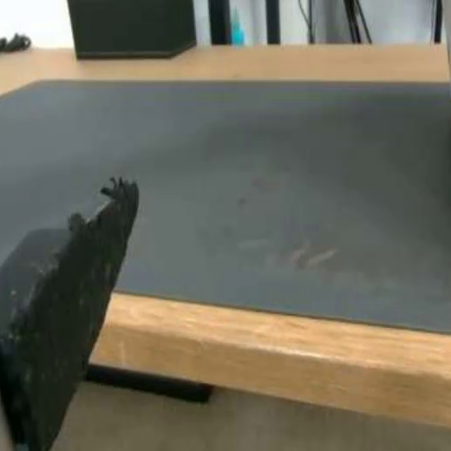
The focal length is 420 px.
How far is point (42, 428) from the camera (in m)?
0.077
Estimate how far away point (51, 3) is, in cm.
93.0
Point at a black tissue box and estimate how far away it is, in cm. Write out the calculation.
Pixel: (139, 21)
Opposite edges: (72, 26), (193, 18)
Apparent size = √((193 - 72)² + (26 - 18)²) = 121 px
Actual size ≈ 22.5 cm
Distance from the camera = focal length × actual size / apparent size = 420 × 22.5 / 121 = 78.1 cm
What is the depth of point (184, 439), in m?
1.144
